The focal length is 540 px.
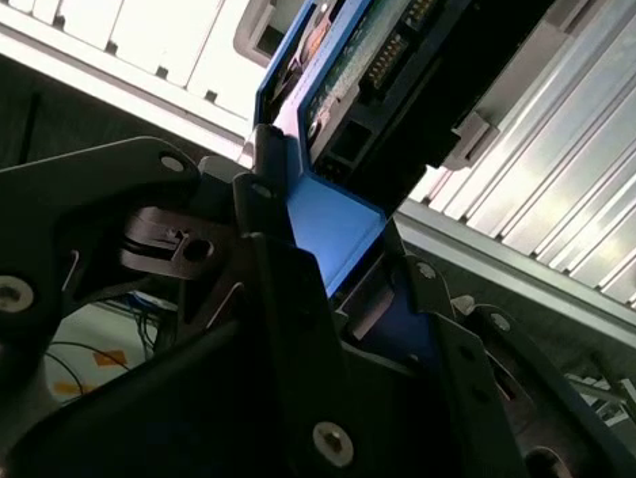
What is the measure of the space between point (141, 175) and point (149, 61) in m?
0.322

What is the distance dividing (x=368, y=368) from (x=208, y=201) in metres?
0.048

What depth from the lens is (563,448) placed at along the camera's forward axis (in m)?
0.103

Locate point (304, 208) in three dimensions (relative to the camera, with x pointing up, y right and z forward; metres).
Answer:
(0.008, -0.003, 0.131)

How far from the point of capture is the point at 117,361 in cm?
142.6

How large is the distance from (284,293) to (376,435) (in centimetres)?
2.5

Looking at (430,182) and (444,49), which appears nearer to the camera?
(444,49)

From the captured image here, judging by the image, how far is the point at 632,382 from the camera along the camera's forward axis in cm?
181.7

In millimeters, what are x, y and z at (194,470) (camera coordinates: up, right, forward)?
(-27, -14, 62)

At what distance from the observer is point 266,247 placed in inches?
3.71

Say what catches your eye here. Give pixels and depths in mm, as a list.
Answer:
- disk (427, 23): 111 mm

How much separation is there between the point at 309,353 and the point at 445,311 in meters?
0.047

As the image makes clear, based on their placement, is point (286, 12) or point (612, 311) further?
point (612, 311)

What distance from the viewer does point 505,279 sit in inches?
20.13

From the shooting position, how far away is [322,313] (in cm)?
8.8

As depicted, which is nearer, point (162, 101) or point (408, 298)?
point (408, 298)

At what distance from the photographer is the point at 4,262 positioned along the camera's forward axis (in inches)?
2.72

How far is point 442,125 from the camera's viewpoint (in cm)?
11.9
